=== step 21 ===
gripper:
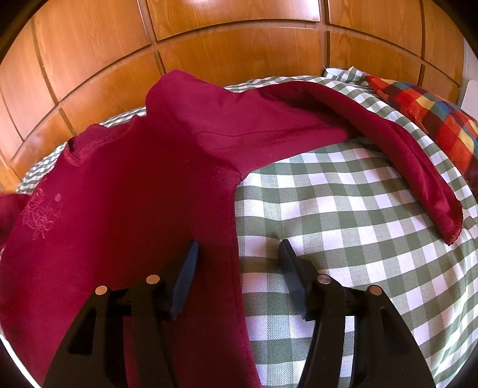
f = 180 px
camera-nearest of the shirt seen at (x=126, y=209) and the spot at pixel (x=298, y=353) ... the spot at pixel (x=298, y=353)
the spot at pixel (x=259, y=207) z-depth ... 133 millimetres
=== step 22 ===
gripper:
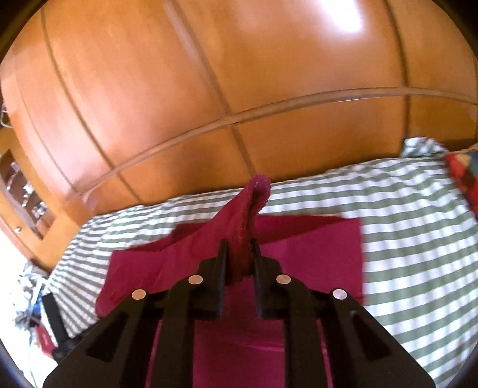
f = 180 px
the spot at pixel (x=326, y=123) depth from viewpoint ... 300 millimetres
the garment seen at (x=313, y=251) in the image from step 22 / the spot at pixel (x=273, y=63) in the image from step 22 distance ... 294 millimetres
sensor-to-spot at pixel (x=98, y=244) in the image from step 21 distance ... 123 millimetres
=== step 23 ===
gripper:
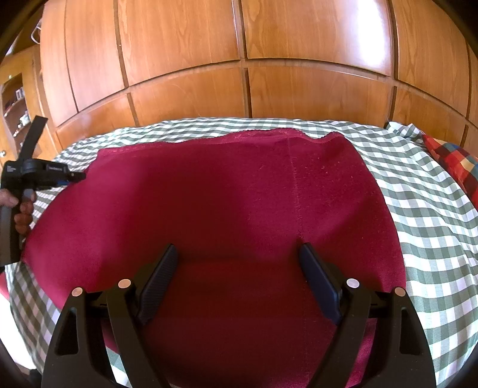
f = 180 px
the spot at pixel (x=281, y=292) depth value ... 89 millimetres
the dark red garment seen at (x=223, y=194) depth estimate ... 145 millimetres
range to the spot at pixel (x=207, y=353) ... 67 millimetres
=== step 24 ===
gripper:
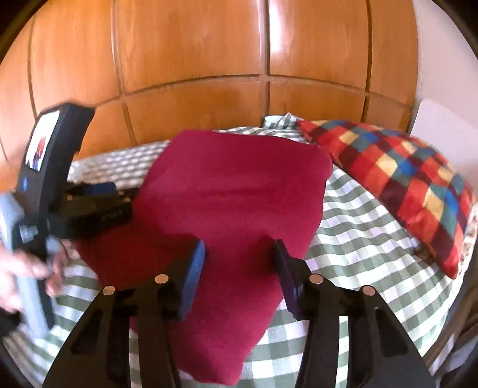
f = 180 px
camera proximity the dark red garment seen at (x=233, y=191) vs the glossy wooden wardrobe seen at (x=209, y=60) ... the dark red garment
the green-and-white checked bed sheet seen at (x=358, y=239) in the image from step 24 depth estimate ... 179 millimetres
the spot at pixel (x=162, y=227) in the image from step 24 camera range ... 136 millimetres
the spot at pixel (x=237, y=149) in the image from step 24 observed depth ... 207 millimetres
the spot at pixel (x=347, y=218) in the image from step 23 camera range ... 116 millimetres
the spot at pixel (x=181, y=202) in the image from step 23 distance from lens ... 144 millimetres
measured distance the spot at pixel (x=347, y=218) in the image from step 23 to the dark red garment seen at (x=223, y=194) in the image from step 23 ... 95 millimetres
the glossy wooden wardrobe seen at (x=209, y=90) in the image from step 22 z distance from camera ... 294 millimetres
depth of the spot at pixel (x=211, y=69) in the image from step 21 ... 343 millimetres
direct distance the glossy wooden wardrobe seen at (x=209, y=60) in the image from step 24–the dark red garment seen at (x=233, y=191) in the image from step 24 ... 400 millimetres
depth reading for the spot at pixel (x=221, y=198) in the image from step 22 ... 382 millimetres
